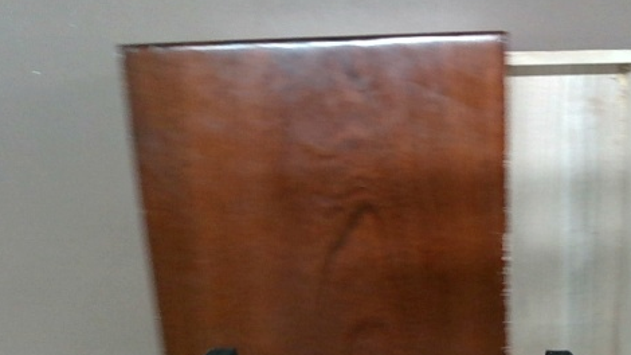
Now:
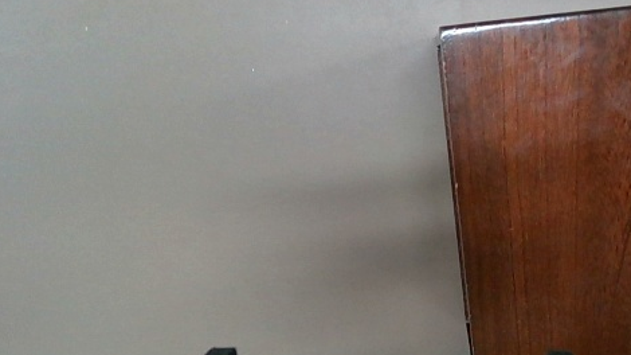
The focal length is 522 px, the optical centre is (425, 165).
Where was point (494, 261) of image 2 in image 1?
[183, 293]
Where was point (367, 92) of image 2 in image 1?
hidden
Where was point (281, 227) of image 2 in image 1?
[63, 238]
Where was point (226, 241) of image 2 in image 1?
[3, 248]
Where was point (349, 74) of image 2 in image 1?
hidden
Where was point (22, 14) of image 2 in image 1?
out of view
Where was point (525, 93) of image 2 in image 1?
[209, 120]
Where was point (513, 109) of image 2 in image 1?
[197, 135]
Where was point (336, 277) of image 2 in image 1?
[121, 293]
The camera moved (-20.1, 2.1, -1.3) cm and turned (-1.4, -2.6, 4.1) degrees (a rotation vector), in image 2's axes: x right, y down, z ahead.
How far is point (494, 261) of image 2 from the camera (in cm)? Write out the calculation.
Same point in image 1: (183, 293)
Lens distortion: small
Without the rotation = (183, 293) rotated by (1.4, 2.6, -4.1) degrees = (222, 293)
Shift in x = 222 − 494 = -272 px
Pixels from centre = 222 − 425 = -203 px
Depth = (focal length × move right − pixels from centre × move ahead) / shift = (522 × (-20.1) − (-203) × (-1.3)) / (-272) = (-10492.2 − 263.9) / (-272) = -10756.1 / (-272) = 39.5 cm
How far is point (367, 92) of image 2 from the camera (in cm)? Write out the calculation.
Same point in image 1: hidden, so can't triangulate
Depth ≈ 57.2 cm
